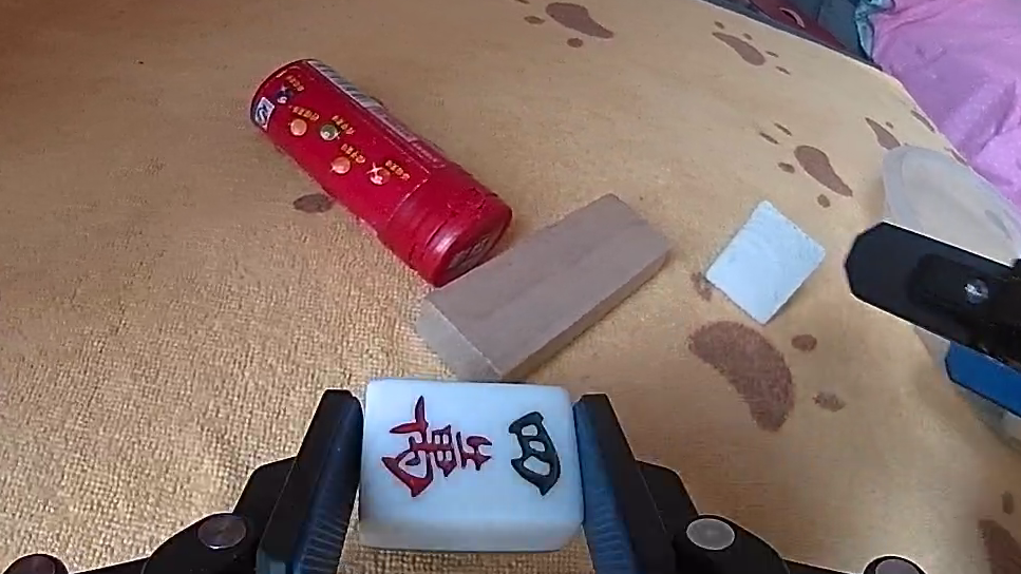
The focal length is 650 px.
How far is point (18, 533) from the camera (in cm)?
10.6
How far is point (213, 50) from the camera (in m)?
0.249
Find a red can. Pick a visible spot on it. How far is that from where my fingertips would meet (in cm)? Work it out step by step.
Where the fingertips would meet: at (460, 410), depth ~ 13.1 cm
Red can: at (421, 203), depth ~ 17.7 cm
Forward = object depth - fingertip depth = 17.7 - 13.1 = 4.6 cm
Right of the fingertips ~ -1.1 cm
Down from the fingertips ~ -4.5 cm
Total distance = sqrt(forward**2 + right**2 + down**2) = sqrt(4.6**2 + (-1.1)**2 + (-4.5)**2) = 6.5 cm
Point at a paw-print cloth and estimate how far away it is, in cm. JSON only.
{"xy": [12, 292], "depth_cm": 14.7}
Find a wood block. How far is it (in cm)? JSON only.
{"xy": [533, 298], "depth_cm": 17.8}
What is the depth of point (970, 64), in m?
1.080
